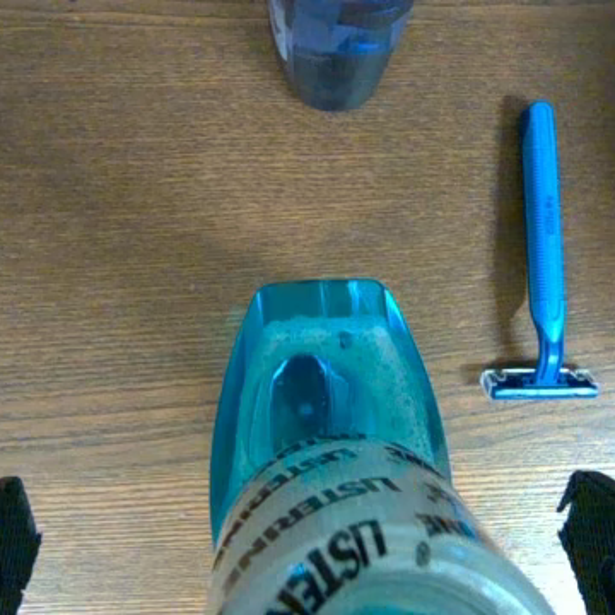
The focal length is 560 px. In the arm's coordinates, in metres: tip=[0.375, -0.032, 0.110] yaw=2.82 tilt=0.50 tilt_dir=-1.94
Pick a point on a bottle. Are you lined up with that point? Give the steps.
Bottle: at (335, 35)
Spot straight below the gripper: (294, 408)
Offset right in the image: about 0.011 m
Offset up in the image: about 0.116 m
Image right, in the arm's axes = (cos(yaw), sin(yaw)) = (cos(2.82), sin(2.82)) = (-0.949, 0.316)
Image up, in the arm's axes = (-sin(yaw), cos(yaw)) = (-0.316, -0.949)
Move = offset right * image right + offset up * image up = 0.011 * (-0.949, 0.316) + 0.116 * (-0.316, -0.949) = (-0.047, -0.107) m
New position = tip + move = (0.375, -0.032) + (-0.047, -0.107) = (0.328, -0.139) m
Length of the move = sqrt((-0.047)^2 + (-0.107)^2) = 0.117 m
Lined up (within 0.02 m)? 0.117 >= 0.02, so no
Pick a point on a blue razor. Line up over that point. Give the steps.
Blue razor: at (545, 383)
Spot straight below the gripper: (294, 408)
Offset right in the image: about 0.095 m
Offset up in the image: about 0.010 m
Image right, in the arm's axes = (cos(yaw), sin(yaw)) = (cos(2.82), sin(2.82)) = (-0.949, 0.316)
Image up, in the arm's axes = (-sin(yaw), cos(yaw)) = (-0.316, -0.949)
Move = offset right * image right + offset up * image up = 0.095 * (-0.949, 0.316) + 0.010 * (-0.316, -0.949) = (-0.093, 0.021) m
New position = tip + move = (0.375, -0.032) + (-0.093, 0.021) = (0.282, -0.011) m
Length of the move = sqrt((-0.093)^2 + 0.021^2) = 0.095 m
Lined up to begin with (within 0.02 m)? 0.095 >= 0.02, so no
